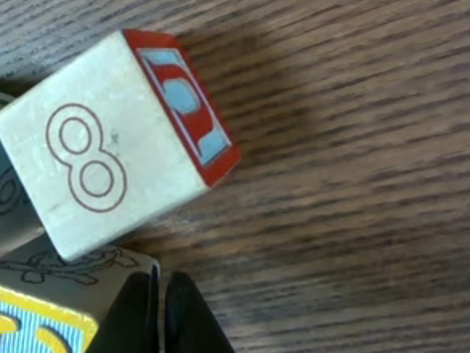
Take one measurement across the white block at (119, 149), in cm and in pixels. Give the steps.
True span ≈ 2.9 cm
Opposite edges: (69, 62), (157, 215)
Span in the image = √((157 − 69)² + (215 − 62)²) = 177 px
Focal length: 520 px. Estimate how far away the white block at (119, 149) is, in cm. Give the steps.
Distance = focal length × true span ÷ span in the image = 520 × 2.9 ÷ 177 = 8.5 cm
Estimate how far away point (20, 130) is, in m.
0.091
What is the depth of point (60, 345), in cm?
9.2
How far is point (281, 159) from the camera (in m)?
0.105
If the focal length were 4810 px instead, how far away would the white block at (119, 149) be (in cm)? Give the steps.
Distance = focal length × true span ÷ span in the image = 4810 × 2.9 ÷ 177 = 78.8 cm
